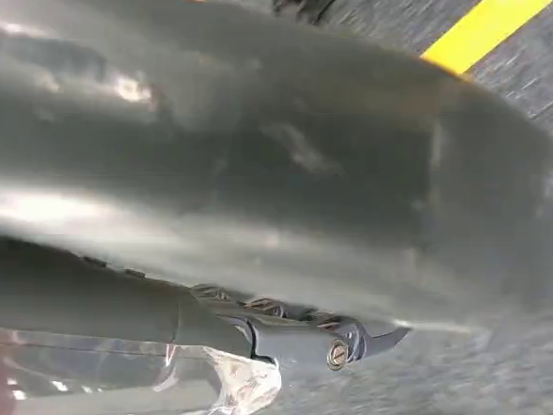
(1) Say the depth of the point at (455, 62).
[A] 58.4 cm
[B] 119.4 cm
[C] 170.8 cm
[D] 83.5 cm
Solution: [A] 58.4 cm
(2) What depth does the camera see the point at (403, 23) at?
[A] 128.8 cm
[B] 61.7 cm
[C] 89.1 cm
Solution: [B] 61.7 cm
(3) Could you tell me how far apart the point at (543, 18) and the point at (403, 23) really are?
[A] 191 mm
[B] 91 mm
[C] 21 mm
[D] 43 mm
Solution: [A] 191 mm
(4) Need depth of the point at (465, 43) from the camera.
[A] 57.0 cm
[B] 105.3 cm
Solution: [A] 57.0 cm
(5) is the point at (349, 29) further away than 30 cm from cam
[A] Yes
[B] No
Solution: [A] Yes
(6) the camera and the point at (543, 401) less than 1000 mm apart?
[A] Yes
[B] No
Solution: [A] Yes
